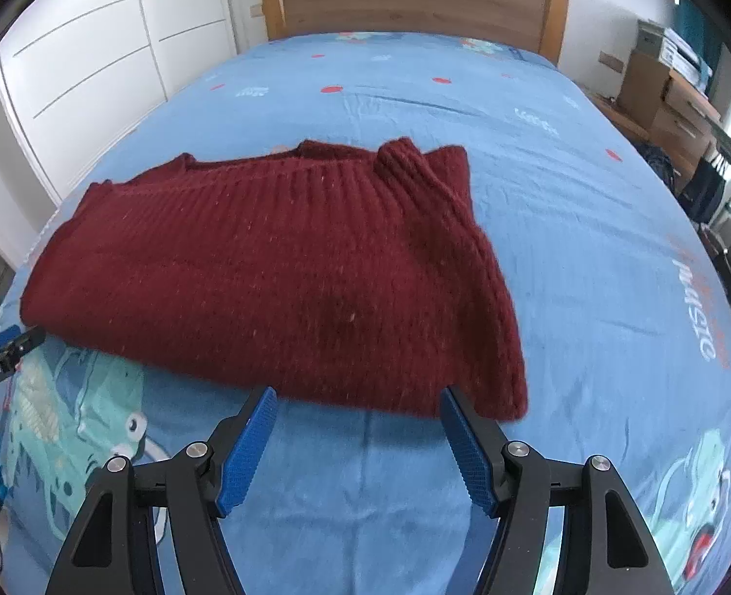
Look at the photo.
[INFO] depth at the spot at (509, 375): 5 inches
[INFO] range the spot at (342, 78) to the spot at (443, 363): 24 inches
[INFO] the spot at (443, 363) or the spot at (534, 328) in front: the spot at (443, 363)
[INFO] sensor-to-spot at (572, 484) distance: 2 inches
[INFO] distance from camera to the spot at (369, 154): 11 inches
